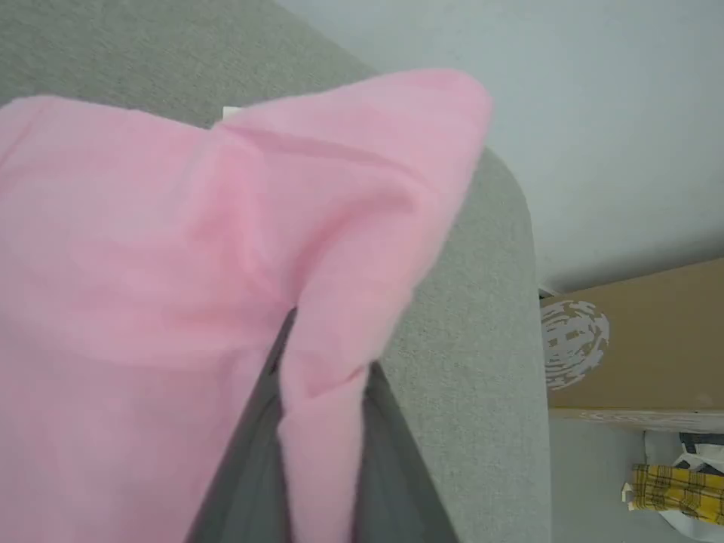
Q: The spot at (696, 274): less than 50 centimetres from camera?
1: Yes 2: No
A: 2
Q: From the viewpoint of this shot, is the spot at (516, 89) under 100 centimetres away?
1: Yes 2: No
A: 1
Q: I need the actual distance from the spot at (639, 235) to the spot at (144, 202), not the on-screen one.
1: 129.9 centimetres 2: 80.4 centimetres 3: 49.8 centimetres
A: 2
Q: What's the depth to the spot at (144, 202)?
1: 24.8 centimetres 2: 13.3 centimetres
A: 2
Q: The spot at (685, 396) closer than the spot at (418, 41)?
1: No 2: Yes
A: 1
